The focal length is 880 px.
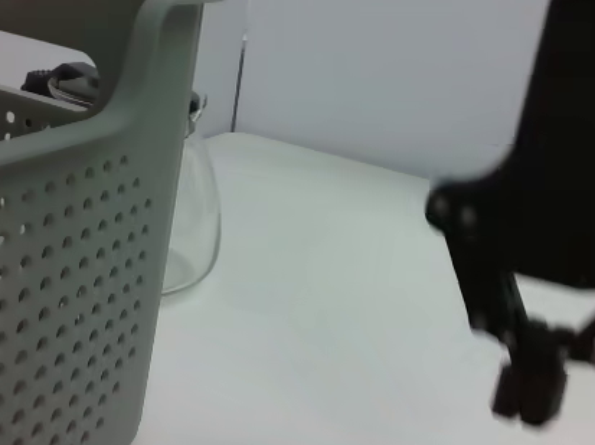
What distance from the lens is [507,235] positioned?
0.283 m

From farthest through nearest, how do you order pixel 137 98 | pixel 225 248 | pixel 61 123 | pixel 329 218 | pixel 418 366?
pixel 329 218
pixel 225 248
pixel 418 366
pixel 61 123
pixel 137 98

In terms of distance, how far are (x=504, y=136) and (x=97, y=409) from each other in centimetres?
63.7

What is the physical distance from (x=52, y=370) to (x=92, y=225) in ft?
0.158

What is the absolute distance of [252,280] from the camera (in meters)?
0.567

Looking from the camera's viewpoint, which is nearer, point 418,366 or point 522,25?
point 418,366

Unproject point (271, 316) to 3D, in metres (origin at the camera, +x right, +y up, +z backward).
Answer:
(-0.015, -0.056, -0.522)

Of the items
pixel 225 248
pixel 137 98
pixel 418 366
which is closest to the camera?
pixel 137 98

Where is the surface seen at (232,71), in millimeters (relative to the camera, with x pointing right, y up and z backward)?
(-69, 161, -930)

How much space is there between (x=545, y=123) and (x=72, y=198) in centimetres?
14.5

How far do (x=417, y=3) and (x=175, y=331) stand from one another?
1.656 feet

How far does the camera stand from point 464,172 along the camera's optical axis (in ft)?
2.921

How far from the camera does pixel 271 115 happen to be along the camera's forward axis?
0.942 m

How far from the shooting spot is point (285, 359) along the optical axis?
473 mm

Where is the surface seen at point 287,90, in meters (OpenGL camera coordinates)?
(-0.011, 0.141, -0.929)

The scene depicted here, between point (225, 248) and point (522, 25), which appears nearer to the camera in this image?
point (225, 248)

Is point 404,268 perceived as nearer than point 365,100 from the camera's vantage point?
Yes

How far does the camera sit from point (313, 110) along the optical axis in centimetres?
92.6

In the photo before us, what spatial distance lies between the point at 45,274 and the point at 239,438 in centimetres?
16.6

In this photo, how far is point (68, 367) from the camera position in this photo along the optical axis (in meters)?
0.286

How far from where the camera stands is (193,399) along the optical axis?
41.9cm

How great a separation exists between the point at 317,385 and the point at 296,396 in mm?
18

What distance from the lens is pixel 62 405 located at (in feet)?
0.948
